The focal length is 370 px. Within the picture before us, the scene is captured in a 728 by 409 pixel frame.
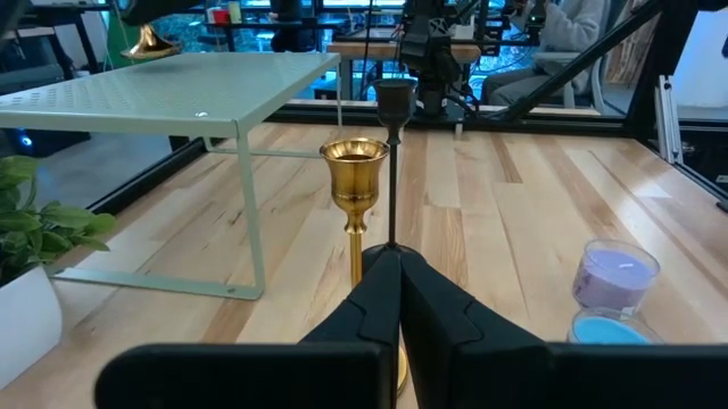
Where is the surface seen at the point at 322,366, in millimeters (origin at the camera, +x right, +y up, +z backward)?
(-4, -15, -35)

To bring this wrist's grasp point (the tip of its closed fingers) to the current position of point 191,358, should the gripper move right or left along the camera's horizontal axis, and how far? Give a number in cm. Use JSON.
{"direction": "left", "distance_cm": 2.7}

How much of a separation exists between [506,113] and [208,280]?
59.1 centimetres

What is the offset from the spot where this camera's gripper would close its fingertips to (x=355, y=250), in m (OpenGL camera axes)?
(-0.016, -0.004, -0.093)

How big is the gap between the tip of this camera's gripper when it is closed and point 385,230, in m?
0.302

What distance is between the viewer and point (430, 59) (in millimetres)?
617

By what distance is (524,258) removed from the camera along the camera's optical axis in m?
0.365

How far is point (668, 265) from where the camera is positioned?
13.83 inches

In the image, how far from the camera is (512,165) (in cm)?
55.9

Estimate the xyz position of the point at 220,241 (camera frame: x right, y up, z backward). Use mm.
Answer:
(-158, -36, -396)

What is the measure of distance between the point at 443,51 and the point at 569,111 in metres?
0.306

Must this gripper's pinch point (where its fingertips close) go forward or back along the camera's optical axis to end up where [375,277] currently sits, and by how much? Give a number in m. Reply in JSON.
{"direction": "back", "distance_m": 0.023}

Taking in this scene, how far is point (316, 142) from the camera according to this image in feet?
2.147

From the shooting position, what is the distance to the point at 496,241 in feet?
1.283

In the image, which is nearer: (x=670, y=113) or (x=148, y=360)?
(x=148, y=360)

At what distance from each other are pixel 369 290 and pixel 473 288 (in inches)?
10.73

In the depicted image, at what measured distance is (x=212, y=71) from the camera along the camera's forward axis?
0.415 metres

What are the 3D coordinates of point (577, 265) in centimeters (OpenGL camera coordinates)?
(20.4, -5.5, -35.4)

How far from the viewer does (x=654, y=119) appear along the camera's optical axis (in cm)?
62.8

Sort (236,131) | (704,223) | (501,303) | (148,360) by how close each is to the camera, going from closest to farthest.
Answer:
1. (148,360)
2. (236,131)
3. (501,303)
4. (704,223)

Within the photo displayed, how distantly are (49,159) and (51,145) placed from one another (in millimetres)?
268

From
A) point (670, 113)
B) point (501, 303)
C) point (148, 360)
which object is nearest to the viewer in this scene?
point (148, 360)

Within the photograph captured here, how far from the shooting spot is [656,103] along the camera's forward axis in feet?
1.973

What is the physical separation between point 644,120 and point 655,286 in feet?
1.461

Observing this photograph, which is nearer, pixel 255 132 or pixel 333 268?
pixel 333 268

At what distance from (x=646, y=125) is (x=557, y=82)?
0.175 metres

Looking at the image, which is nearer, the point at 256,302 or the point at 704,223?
the point at 256,302
